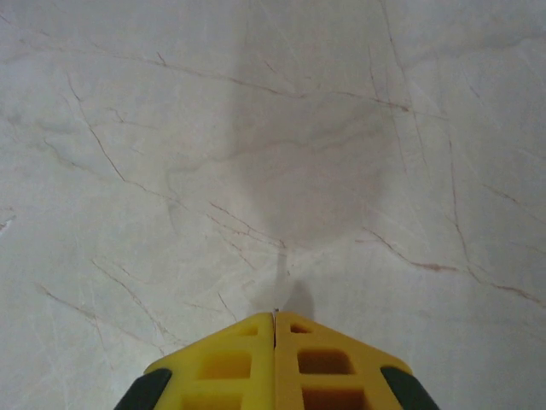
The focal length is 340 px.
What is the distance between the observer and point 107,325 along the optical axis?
0.376ft

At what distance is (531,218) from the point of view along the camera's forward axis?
0.10 m

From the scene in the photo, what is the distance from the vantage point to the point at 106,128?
0.14m

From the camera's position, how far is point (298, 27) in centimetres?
13.1

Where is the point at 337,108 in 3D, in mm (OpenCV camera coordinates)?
(24, -35, 120)

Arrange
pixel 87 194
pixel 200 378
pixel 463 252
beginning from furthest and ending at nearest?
pixel 87 194, pixel 463 252, pixel 200 378

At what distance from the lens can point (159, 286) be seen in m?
0.12

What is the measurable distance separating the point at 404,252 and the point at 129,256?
0.09 meters

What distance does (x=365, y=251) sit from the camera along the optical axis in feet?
0.35

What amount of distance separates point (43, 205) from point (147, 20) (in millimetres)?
90

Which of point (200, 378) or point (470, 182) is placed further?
point (470, 182)

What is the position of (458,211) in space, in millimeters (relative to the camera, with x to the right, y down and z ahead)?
(59, 2, 104)

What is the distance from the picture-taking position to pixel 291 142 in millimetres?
119

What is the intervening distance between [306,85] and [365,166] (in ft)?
0.12

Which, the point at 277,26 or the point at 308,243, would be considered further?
the point at 277,26

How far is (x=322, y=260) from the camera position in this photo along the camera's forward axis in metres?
0.11

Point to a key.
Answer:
(275, 311)

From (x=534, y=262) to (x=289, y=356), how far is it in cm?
8.0
